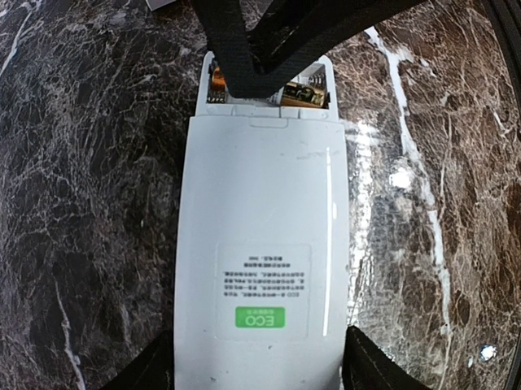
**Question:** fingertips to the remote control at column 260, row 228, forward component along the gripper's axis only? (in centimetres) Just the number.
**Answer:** 1.1

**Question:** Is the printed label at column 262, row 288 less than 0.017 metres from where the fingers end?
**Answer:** Nope

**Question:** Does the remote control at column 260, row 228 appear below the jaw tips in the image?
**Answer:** Nope

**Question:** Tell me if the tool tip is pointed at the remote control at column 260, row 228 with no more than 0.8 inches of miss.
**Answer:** Nope

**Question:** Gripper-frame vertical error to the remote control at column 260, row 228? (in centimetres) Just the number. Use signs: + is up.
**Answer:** 4.3

